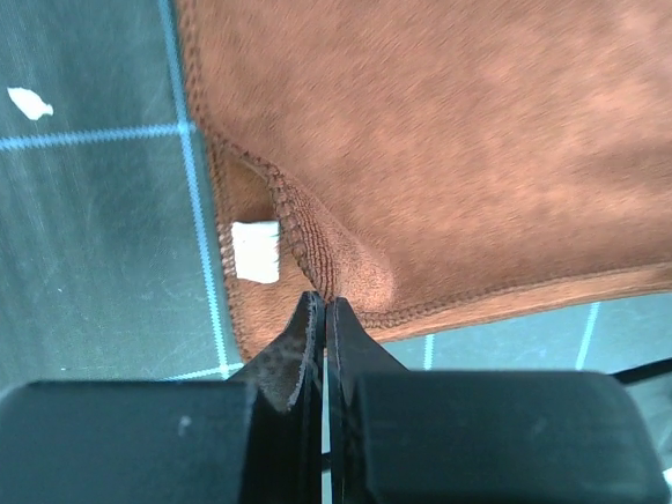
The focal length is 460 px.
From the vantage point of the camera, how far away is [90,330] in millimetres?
181

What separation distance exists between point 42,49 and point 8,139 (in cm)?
3.1

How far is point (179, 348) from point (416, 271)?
111 millimetres

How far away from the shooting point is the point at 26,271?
0.541 feet

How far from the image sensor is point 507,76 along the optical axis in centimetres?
18.2

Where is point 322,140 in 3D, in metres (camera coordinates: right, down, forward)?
(-0.005, -0.043, 0.175)

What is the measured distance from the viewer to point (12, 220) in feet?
0.514

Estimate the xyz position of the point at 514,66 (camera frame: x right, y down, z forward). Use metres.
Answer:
(0.071, -0.074, 0.180)

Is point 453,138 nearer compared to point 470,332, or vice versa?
point 453,138

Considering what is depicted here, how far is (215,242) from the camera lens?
0.596 feet

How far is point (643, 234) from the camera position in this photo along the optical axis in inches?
9.59

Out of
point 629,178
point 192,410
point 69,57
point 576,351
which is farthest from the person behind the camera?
point 576,351

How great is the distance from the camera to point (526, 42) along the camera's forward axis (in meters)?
0.178

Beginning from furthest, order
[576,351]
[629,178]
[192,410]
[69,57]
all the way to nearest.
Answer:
[576,351]
[629,178]
[69,57]
[192,410]

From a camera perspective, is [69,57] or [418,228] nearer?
[69,57]

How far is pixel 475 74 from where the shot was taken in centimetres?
17.9

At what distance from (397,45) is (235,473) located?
0.169 m

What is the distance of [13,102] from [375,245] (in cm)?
13.9

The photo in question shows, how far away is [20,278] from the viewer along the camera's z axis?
16.5cm

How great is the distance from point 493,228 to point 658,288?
126 millimetres

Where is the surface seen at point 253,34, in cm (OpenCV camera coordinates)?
(-2.8, -7.5, 15.5)

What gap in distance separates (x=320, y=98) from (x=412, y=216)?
0.064m
